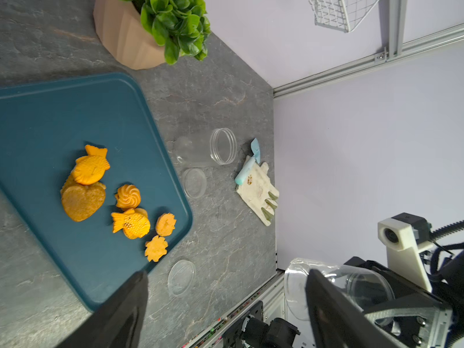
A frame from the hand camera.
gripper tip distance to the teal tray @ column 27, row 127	29cm
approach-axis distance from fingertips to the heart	15cm
